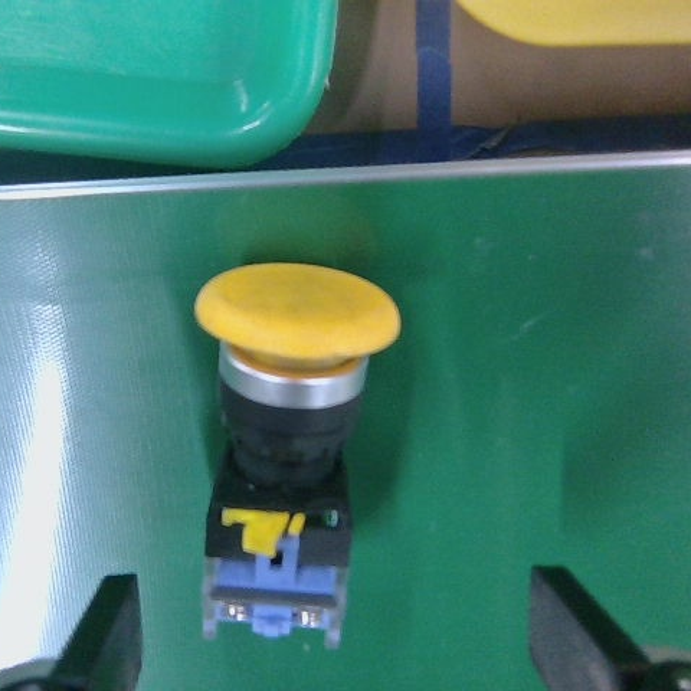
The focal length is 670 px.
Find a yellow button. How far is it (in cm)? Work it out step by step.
Position in the image: (304, 315)
Endpoints: (197, 301), (399, 330)
Size in the image = sqrt((399 - 197)^2 + (330 - 301)^2) = 204 px
Real size: about 4.2 cm
Depth = focal length * real size / size in the image = 670 * 4.2 / 204 = 13.8 cm
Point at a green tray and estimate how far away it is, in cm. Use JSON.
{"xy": [196, 82], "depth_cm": 19.4}
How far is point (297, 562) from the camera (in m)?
0.14
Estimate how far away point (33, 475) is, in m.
0.16
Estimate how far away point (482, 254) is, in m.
0.14
